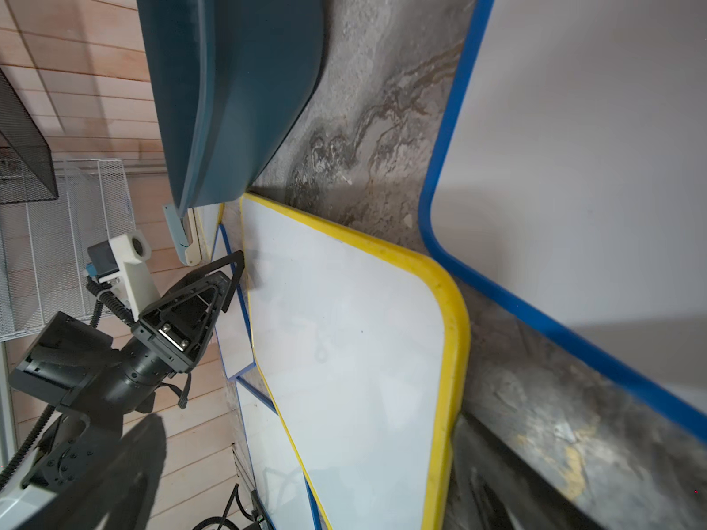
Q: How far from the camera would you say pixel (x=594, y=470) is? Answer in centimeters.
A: The camera is 10.3 centimeters from pixel (x=594, y=470).
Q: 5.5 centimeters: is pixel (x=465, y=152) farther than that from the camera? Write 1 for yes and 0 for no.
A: 1
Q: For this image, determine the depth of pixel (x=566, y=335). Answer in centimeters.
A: Estimated at 10.1 centimeters.
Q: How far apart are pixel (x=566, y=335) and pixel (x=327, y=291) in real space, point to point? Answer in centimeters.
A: Roughly 13.6 centimeters.
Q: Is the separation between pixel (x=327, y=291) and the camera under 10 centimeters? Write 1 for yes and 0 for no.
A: 0
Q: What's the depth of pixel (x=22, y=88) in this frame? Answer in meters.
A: 0.411 meters or so.
